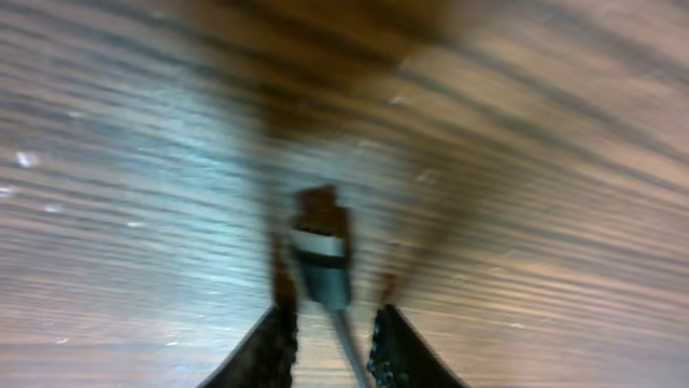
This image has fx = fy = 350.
Operator: How far apart, point to point, are point (286, 189) and point (148, 364)?
A. 37.1 centimeters
B. 11.1 centimeters
C. 67.8 centimeters
D. 20.3 centimeters
Robot: B
Operator: How far off is point (321, 185) from whoever took this picture?
A. 6.2 centimeters
B. 10.5 centimeters
Robot: A
Operator: What distance is point (684, 227) from the camera at?
A. 12.6 centimeters
B. 7.5 centimeters
Robot: B
Operator: Depth to point (286, 189), please.
A. 3.5 centimeters
B. 6.2 centimeters
Robot: B
Operator: how far is it point (606, 192) to point (357, 251)
A. 7.3 centimeters
B. 5.0 centimeters
Robot: B
Operator: Estimate the camera's range to point (261, 64).
A. 4.5 centimeters
B. 2.5 centimeters
C. 8.2 centimeters
Robot: A
